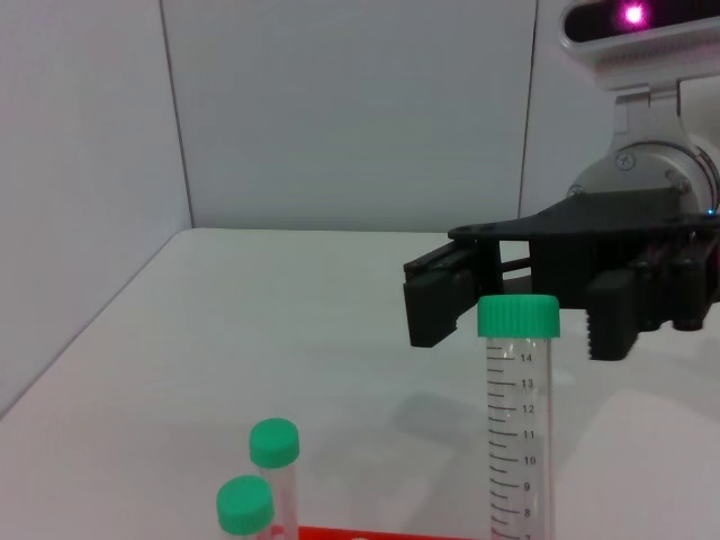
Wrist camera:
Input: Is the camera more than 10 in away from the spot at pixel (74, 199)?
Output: Yes.
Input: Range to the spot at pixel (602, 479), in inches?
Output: 16.8 in.
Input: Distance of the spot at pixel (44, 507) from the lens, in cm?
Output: 41.6 cm.
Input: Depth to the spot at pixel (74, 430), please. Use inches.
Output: 18.9 in.
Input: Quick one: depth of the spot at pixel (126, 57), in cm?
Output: 63.8 cm.
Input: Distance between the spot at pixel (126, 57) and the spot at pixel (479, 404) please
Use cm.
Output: 44.3 cm.
